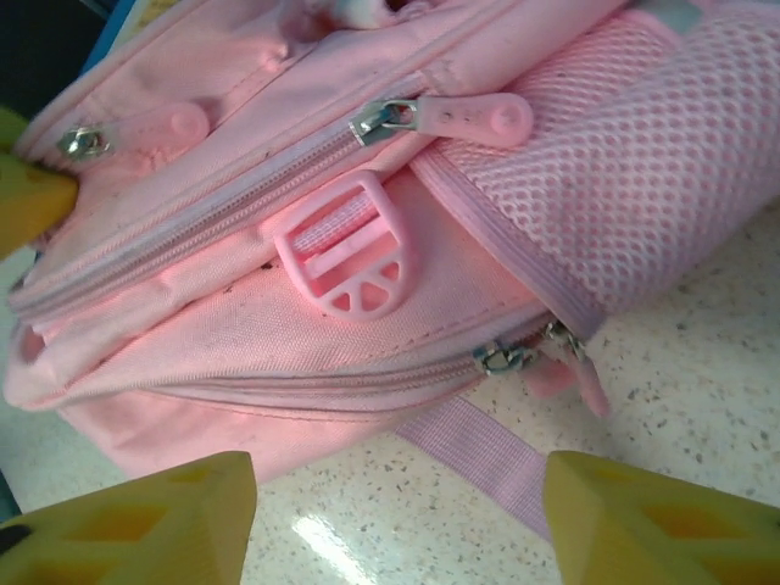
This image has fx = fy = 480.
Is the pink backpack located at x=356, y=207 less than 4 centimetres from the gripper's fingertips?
No.
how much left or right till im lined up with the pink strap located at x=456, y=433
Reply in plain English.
3.1 centimetres to the right to line up with the pink strap located at x=456, y=433.
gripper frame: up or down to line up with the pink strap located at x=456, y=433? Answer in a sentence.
In the gripper frame, pointing straight at the pink strap located at x=456, y=433 requires the gripper to move down.
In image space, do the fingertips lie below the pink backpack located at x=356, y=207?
Yes.
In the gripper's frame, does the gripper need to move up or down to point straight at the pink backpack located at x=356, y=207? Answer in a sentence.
In the end effector's frame, pointing straight at the pink backpack located at x=356, y=207 requires the gripper to move up.
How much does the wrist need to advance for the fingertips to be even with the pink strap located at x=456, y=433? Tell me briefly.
11.8 centimetres more.
